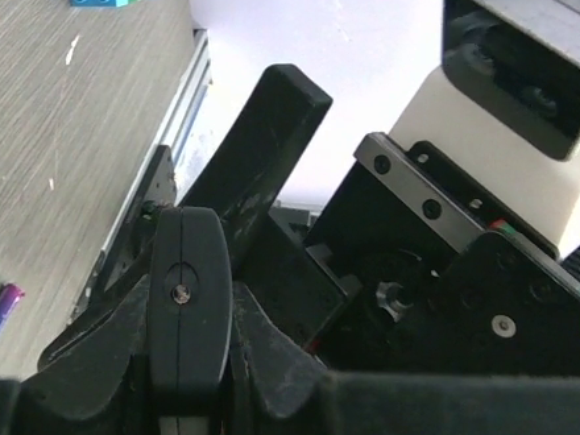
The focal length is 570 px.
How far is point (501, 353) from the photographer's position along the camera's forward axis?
0.158 meters

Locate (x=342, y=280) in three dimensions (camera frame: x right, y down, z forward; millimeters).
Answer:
(16, 20, 190)

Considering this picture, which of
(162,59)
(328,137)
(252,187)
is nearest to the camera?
(252,187)

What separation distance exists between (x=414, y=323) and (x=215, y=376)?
0.324ft

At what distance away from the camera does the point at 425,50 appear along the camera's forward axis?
0.685 meters

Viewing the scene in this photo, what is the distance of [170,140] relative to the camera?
1.922ft

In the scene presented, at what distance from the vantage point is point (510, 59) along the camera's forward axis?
136 millimetres

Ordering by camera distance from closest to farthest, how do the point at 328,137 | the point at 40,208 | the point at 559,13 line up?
the point at 559,13, the point at 40,208, the point at 328,137

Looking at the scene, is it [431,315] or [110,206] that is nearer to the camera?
[431,315]

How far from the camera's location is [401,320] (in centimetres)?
17.5

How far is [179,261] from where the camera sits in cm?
9.4

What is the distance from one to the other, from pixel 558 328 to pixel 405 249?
4.9cm

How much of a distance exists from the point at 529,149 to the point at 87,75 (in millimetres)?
312

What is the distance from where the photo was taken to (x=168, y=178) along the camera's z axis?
0.559 metres

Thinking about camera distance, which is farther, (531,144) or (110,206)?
(110,206)

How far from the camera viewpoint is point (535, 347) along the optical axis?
0.152m

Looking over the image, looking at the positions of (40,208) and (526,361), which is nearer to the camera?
(526,361)

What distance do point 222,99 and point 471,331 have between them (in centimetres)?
64.5

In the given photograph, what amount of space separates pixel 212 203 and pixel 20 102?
185 mm

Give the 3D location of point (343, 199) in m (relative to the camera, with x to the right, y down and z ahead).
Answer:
(0.017, -0.006, 0.192)

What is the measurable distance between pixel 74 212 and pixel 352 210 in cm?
25.4

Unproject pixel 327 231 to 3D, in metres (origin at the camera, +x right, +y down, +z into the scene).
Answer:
(0.012, 0.005, 0.197)

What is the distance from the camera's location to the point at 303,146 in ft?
0.579
